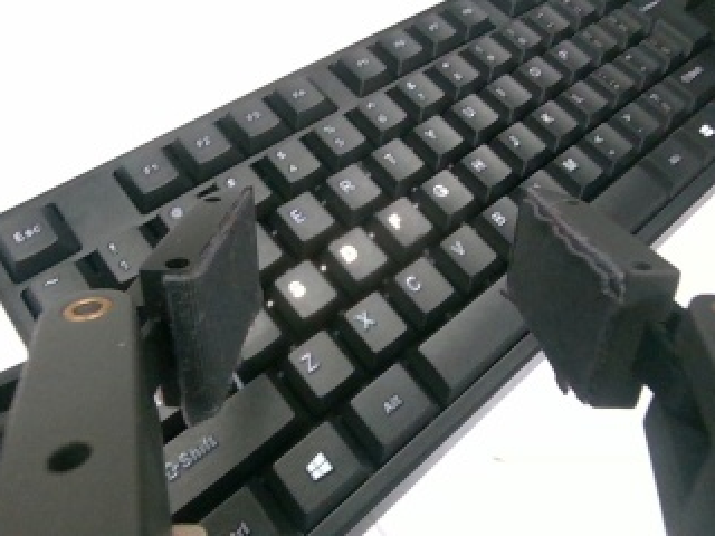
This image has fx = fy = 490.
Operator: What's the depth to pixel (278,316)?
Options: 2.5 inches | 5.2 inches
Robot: 5.2 inches
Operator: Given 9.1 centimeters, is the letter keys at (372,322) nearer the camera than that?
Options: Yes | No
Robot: No
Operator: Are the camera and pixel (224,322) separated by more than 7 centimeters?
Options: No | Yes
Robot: Yes
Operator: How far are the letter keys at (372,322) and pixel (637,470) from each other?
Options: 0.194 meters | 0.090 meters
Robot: 0.090 meters
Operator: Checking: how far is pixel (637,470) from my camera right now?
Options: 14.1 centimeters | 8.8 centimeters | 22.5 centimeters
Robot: 14.1 centimeters
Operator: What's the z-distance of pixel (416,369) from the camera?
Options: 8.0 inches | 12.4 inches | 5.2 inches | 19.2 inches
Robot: 5.2 inches
